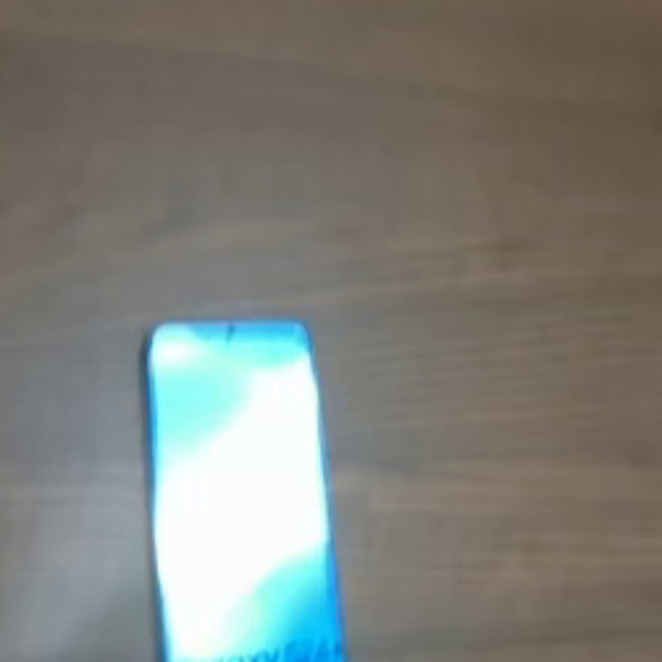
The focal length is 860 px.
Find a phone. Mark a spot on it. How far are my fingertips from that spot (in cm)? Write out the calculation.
Where the fingertips would meet: pixel (288, 614), depth ≈ 9.5 cm
Phone: pixel (237, 471), depth ≈ 36.5 cm
Ahead = object depth - fingertip depth = 36.5 - 9.5 = 27.0 cm
Right of the fingertips ≈ -2.4 cm
Down from the fingertips ≈ 3.4 cm
Distance = √(ahead² + right² + down²) = √(27.0² + (-2.4)² + 3.4²) = 27.3 cm
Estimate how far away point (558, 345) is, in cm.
44.7
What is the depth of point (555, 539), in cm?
41.1
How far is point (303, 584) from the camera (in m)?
0.36
